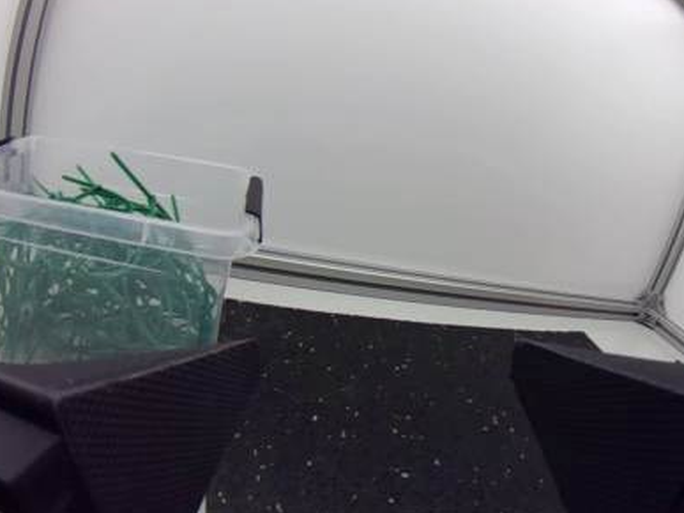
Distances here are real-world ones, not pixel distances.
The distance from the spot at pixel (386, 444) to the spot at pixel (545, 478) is 16 cm.
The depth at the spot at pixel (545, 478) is 30 cm.
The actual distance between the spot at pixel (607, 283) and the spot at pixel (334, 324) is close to 67 cm.
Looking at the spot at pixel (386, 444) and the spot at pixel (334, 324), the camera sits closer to the spot at pixel (386, 444).
